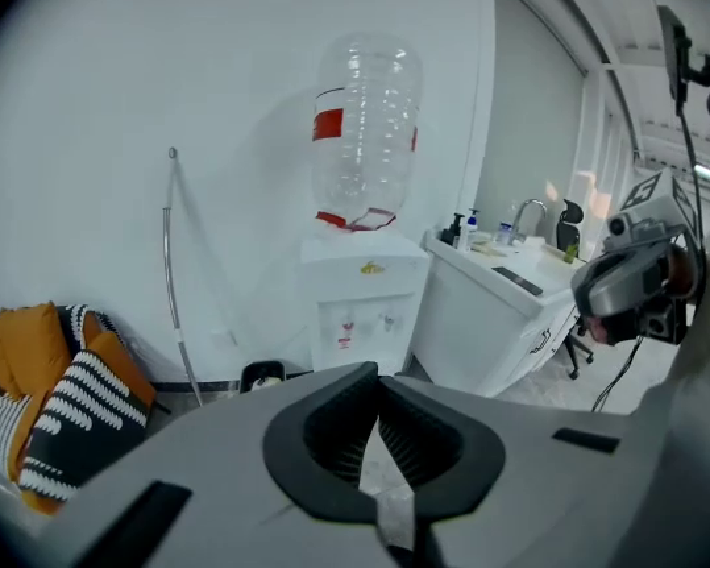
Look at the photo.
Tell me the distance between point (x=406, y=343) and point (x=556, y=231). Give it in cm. about 146.3 centimetres
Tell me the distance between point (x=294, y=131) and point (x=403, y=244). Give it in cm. about 45.3 centimetres
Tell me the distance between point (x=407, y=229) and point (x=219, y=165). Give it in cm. about 66.6 centimetres
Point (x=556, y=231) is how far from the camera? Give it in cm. about 99.7 centimetres
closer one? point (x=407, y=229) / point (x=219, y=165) point (x=219, y=165)
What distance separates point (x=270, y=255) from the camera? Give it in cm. about 64.6 centimetres
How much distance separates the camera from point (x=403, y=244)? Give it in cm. about 46.6 centimetres
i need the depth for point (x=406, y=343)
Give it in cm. about 59.7 centimetres
